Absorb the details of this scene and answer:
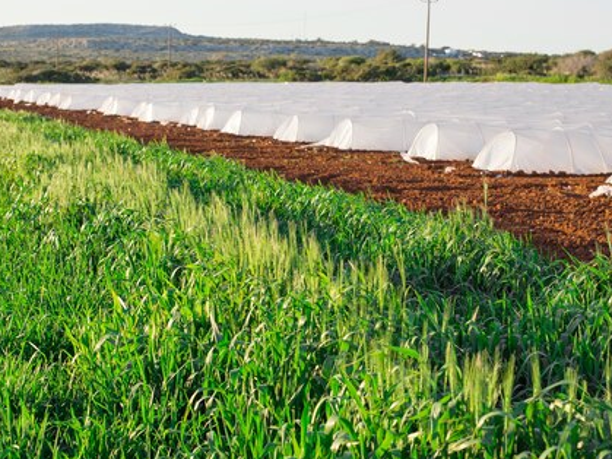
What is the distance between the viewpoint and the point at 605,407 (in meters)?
2.83

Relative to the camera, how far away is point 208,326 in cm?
444

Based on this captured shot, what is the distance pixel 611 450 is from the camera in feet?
8.69

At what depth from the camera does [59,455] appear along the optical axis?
11.8 feet

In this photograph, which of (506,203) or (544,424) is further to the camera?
(506,203)

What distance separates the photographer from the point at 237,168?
11206 millimetres

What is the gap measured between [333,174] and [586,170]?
13.4 ft

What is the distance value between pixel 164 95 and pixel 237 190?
26.5m

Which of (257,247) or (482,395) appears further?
(257,247)

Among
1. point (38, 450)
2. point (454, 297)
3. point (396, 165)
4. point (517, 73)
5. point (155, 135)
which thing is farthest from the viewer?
point (517, 73)

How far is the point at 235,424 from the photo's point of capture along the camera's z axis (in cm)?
349

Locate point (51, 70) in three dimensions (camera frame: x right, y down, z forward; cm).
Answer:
(-2164, -1349, 7368)

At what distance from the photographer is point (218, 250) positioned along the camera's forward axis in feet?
16.9

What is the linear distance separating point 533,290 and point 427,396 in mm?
2729

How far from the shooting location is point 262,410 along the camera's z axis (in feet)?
11.2

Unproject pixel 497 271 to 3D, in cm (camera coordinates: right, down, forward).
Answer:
(129, 28, 581)

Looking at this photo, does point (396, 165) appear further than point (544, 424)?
Yes

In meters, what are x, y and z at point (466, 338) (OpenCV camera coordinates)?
(0.77, 0.52, 4.12)

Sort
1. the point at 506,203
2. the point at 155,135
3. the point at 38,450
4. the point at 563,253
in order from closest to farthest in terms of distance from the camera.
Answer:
the point at 38,450 < the point at 563,253 < the point at 506,203 < the point at 155,135

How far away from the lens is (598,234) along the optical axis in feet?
29.6

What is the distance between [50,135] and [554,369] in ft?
44.3

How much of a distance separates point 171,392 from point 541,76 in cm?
5678

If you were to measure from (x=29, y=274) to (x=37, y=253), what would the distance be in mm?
648
